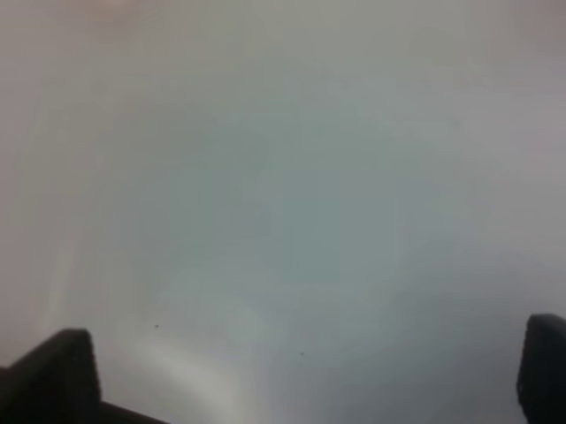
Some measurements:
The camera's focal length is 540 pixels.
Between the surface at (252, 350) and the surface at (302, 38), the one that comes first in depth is the surface at (252, 350).
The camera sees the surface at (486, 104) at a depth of 0.35 m.
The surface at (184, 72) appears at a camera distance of 0.36 m.
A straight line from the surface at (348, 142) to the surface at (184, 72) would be 0.12 m long.
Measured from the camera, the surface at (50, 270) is 0.33 m away.
